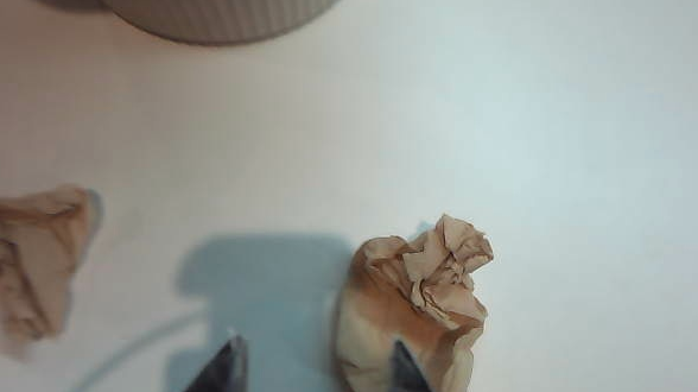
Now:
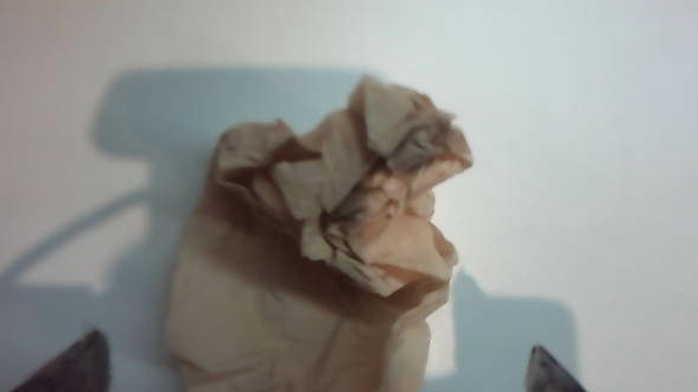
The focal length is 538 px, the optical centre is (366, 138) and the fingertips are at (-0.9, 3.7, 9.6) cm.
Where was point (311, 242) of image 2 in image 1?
[416, 295]
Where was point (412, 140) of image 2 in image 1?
[465, 244]
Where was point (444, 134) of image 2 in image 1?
[480, 242]
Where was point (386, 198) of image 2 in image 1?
[453, 273]
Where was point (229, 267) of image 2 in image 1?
[364, 316]
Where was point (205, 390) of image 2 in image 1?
[357, 378]
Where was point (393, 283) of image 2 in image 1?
[455, 322]
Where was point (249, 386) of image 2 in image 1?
[380, 377]
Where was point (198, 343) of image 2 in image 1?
[353, 352]
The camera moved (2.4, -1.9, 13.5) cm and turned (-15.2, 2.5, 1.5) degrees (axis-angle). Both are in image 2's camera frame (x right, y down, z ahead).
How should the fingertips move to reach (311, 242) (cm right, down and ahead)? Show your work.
Same point in image 1: (416, 295)
Lens distortion: small
Corrected for the turn = (416, 295) rotated by (15.2, -2.5, -1.5) degrees = (393, 147)
Disparity in y = 147 - 242 = -95 px
Pixels from centre = 147 - 138 = 9 px
Depth = (focal length * move down - pixels from centre * move ahead) / disparity = (538 * (-1.9) - 9 * 13.5) / (-95) = (-1022.2 - 121.5) / (-95) = -1143.7 / (-95) = 12.0 cm
Right of the camera = (x - centre x) * depth / focal length = (311 - 366) * 12.0 / 538 = -1.2 cm
Down from the camera = (y - centre y) * depth / focal length = (242 - 138) * 12.0 / 538 = 2.3 cm
From the fingertips = (right, down, depth) - fingertips = (-1.2, 2.3, 12.0) - (-0.9, 3.7, 9.6) = (-0.3, -1.4, 2.4) cm
Would closing now pinch that exact spot? no
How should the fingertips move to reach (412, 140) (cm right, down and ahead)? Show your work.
Same point in image 1: (465, 244)
Lens distortion: small
Corrected for the turn = (465, 244) rotated by (15.2, -2.5, -1.5) degrees = (440, 97)
Disparity in y = 97 - 140 = -43 px
Pixels from centre = 97 - 138 = -41 px
Depth = (focal length * move down - pixels from centre * move ahead) / disparity = (538 * (-1.9) - (-41) * 13.5) / (-43) = (-1022.2 - (-553.5)) / (-43) = -468.7 / (-43) = 10.9 cm
Right of the camera = (x - centre x) * depth / focal length = (412 - 366) * 10.9 / 538 = 0.9 cm
Down from the camera = (y - centre y) * depth / focal length = (140 - 138) * 10.9 / 538 = 0.0 cm
From the fingertips = (right, down, depth) - fingertips = (0.9, 0.0, 10.9) - (-0.9, 3.7, 9.6) = (1.8, -3.7, 1.3) cm
Would closing now pinch that exact spot? no
